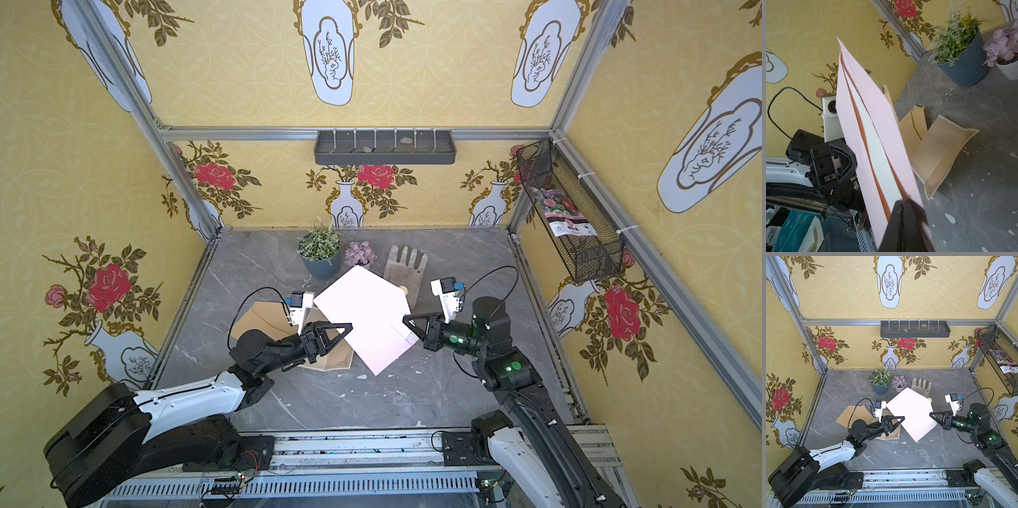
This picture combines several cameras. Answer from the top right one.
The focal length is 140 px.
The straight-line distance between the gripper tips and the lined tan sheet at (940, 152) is 34.2 centimeters.
